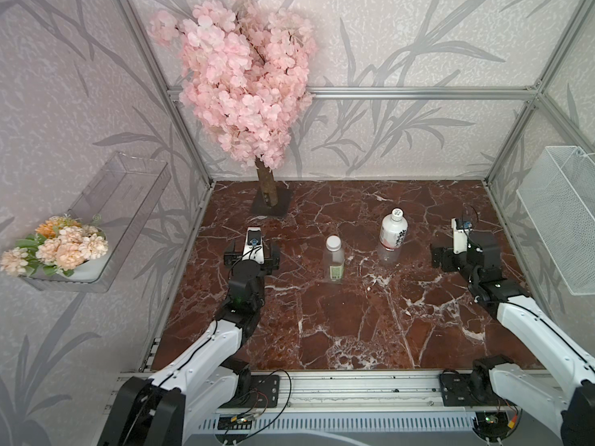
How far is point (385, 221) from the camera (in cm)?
87.8
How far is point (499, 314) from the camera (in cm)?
57.7
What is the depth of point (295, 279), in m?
0.950
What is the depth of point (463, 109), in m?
1.039
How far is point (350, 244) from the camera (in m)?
1.035
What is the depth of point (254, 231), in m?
0.711
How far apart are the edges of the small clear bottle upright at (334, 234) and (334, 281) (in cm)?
17.7
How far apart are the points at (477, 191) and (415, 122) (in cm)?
39.6
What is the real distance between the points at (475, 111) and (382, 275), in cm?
65.9
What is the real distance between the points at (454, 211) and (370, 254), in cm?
38.9
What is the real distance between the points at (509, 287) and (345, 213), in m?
0.628
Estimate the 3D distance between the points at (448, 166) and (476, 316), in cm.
60.9
